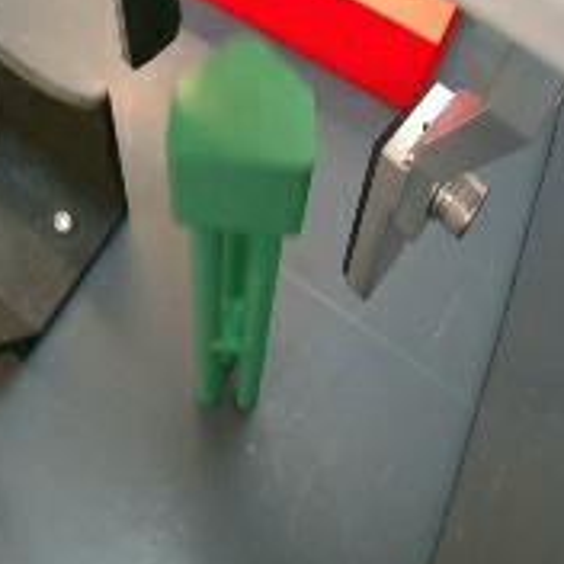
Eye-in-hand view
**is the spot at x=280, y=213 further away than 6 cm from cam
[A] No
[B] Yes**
[B]

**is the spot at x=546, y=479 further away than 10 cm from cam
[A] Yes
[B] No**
[A]

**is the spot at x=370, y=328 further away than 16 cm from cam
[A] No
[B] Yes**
[B]

